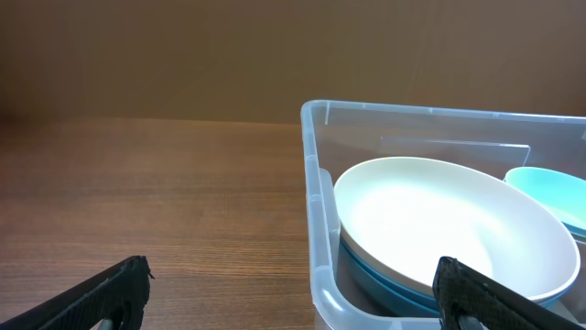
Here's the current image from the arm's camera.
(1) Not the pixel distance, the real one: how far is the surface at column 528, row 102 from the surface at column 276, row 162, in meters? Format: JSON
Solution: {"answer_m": 0.550}
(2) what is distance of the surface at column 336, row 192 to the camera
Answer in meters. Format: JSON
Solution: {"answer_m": 0.294}
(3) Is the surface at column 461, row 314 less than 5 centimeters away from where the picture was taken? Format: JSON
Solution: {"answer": false}
